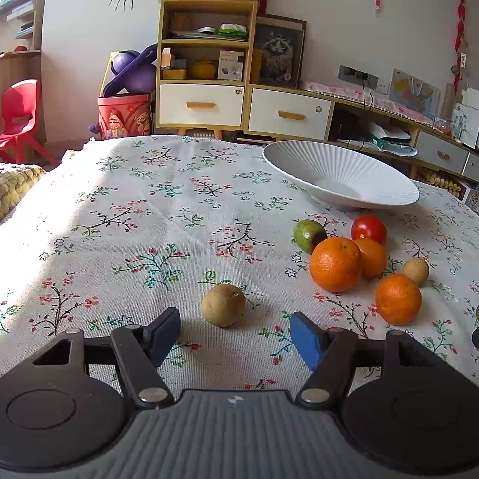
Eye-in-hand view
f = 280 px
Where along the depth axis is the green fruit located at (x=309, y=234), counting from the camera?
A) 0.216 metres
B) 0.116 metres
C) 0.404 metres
A

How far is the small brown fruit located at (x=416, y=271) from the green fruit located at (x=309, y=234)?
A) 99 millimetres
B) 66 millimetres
A

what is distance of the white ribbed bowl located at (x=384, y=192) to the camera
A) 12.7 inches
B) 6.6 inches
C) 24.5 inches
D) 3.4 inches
A

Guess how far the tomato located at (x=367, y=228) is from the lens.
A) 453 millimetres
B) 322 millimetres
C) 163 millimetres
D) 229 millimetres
D

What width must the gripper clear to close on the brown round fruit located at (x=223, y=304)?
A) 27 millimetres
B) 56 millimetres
A

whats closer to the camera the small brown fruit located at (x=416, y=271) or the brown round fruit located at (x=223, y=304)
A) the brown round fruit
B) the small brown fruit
A

